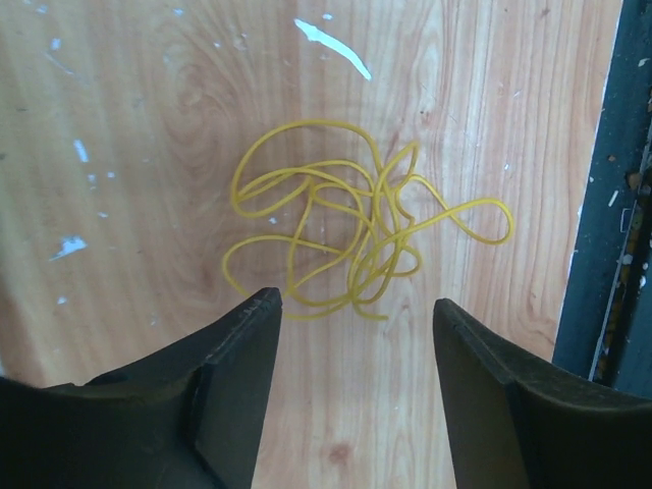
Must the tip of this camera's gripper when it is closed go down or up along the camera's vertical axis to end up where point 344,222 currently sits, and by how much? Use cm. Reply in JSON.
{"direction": "up", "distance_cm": 3.0}

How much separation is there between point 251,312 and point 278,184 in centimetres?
7.5

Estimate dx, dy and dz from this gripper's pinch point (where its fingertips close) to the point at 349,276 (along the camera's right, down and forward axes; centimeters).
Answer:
(0.1, -0.5, 5.4)

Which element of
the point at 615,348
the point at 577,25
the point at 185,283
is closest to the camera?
the point at 577,25

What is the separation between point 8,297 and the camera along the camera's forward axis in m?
0.203

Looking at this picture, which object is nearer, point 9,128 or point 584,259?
point 9,128

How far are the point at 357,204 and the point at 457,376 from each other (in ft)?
0.320

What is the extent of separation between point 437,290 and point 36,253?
0.583 ft

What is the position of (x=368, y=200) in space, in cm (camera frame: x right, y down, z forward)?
(1.8, -1.9, 18.8)

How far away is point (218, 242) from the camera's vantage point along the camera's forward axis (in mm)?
195

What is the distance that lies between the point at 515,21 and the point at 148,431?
177 millimetres

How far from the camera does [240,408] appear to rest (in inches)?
4.08

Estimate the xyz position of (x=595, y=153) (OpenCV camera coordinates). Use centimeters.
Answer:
(12.3, -4.2, 19.2)

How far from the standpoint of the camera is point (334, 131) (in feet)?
0.581

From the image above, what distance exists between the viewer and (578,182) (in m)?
0.186

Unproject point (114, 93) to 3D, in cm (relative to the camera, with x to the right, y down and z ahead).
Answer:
(-7.9, -5.7, 17.0)

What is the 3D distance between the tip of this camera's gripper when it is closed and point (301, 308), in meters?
0.065

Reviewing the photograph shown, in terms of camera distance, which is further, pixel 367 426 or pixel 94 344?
pixel 367 426

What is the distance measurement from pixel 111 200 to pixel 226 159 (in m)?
0.051

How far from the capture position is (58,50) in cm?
16.5

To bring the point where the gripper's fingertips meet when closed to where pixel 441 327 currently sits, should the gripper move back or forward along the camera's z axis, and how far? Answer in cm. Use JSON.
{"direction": "back", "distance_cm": 2.1}

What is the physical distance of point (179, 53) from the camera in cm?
16.5

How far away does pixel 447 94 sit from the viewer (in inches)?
6.75

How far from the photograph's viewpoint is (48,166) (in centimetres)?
18.1

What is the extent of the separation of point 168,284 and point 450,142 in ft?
0.453

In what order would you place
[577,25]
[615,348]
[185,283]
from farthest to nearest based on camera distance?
[615,348], [185,283], [577,25]

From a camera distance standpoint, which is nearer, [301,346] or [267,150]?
[267,150]
